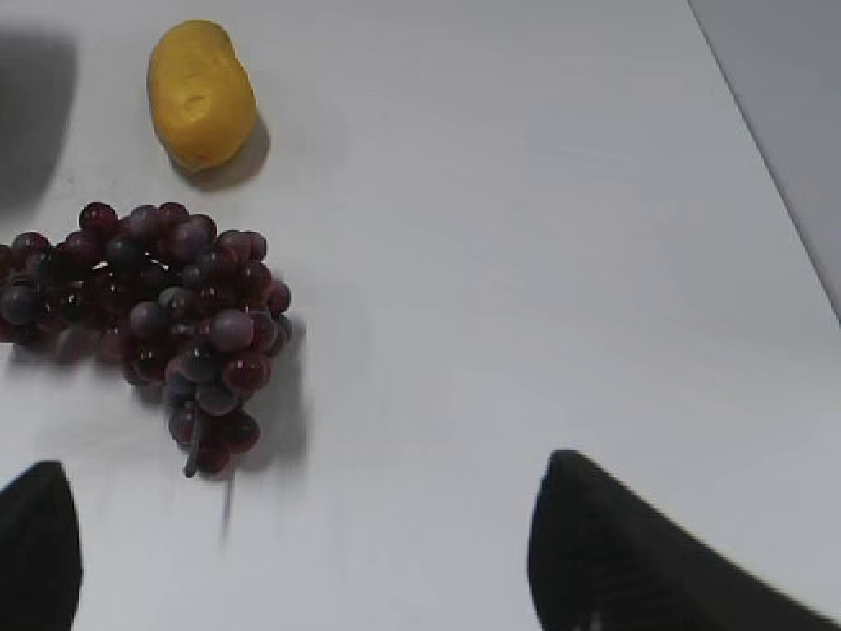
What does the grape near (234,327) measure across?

1.8 cm

